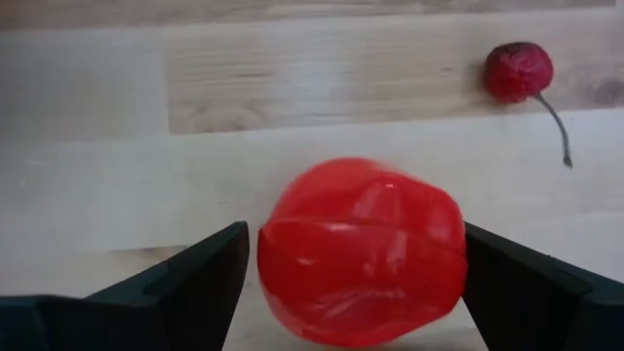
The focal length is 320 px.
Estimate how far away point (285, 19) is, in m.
0.125
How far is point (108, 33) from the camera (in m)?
0.122
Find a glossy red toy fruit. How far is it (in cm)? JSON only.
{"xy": [363, 239], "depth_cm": 7.6}
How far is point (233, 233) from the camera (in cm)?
9.3
